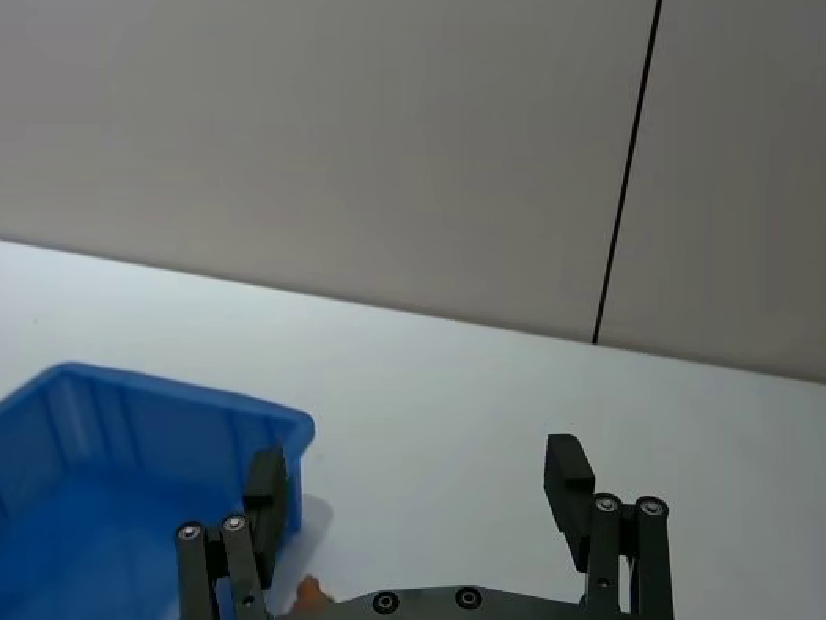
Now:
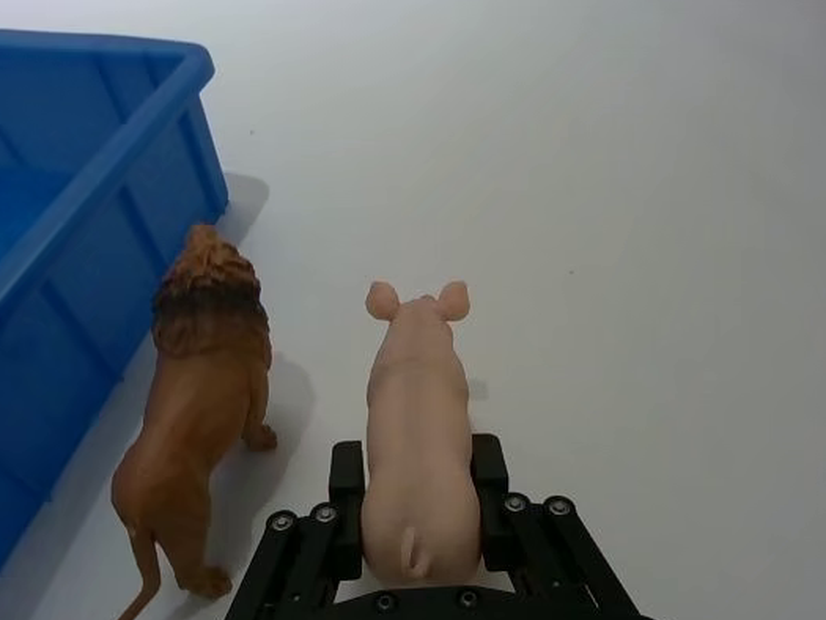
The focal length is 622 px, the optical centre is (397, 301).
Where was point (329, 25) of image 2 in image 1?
[385, 364]
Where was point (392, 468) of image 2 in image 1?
out of view
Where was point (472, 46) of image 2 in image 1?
[497, 397]
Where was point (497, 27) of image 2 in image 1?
[517, 382]
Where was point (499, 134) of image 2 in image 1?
[517, 483]
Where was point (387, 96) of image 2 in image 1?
[429, 436]
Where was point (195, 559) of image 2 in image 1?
out of view
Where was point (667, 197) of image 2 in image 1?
hidden
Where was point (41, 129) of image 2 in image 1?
[168, 447]
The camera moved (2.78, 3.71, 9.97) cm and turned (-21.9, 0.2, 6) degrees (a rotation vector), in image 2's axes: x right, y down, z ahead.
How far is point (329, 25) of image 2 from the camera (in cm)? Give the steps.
Same point in image 1: (385, 364)
Lens distortion: small
Corrected for the turn = (385, 364) rotated by (21.9, -0.2, -6) degrees = (376, 123)
Disparity in y = 123 - 25 = 98 px
Pixels from centre = 123 - 301 = -178 px
Depth = (focal length · move down - pixels from centre · move ahead) / disparity = (622 · 3.71 - (-178) · 9.97) / 98 = (2307.62 - (-1774.66)) / 98 = 4082.28 / 98 = 41.7 cm
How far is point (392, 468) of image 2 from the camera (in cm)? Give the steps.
Same point in image 1: out of view, so can't triangulate
Depth ≈ 15.1 cm
